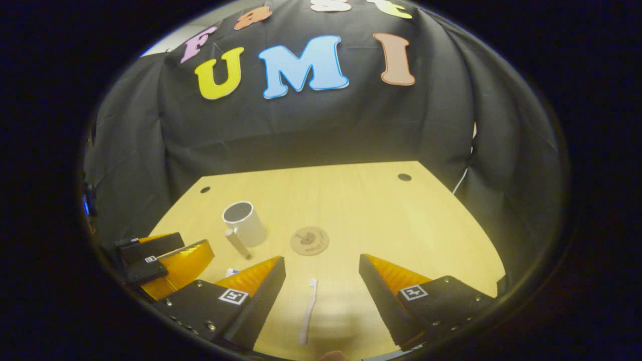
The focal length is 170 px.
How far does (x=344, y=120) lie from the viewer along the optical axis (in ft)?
1.884

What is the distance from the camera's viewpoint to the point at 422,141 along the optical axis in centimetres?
57.4

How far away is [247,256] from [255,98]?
0.662 meters

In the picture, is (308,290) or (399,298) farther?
(308,290)

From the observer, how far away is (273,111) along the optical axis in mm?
587

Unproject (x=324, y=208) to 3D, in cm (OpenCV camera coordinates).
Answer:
(0.7, 7.8, 46.5)

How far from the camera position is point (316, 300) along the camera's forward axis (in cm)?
22.4

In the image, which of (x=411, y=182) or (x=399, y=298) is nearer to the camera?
(x=399, y=298)

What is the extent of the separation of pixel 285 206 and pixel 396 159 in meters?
0.518

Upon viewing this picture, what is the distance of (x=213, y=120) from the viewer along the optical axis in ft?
2.008

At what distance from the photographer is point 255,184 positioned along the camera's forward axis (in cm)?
61.3

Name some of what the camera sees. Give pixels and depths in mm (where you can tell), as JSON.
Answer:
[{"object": "coaster", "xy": [310, 241], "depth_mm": 357}, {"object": "toothbrush", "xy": [307, 318]}]

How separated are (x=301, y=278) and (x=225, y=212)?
23.5 cm

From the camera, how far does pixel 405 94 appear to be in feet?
1.524

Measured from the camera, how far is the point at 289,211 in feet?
1.520

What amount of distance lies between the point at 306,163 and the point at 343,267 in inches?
21.36

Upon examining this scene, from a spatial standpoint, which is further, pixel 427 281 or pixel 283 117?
pixel 283 117

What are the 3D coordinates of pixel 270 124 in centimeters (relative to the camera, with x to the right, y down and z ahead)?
(-21.9, -29.7, 62.4)
